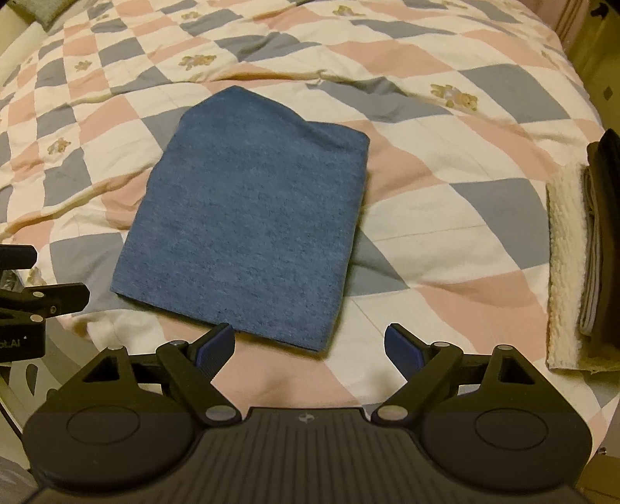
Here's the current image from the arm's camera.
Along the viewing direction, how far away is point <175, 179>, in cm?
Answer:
28.4 cm
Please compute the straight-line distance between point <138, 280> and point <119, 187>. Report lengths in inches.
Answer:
6.9 in
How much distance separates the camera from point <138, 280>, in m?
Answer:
0.269 m
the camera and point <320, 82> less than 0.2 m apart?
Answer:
No
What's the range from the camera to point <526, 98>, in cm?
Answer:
33.3 cm
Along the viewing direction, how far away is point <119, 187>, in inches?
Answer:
13.5 in
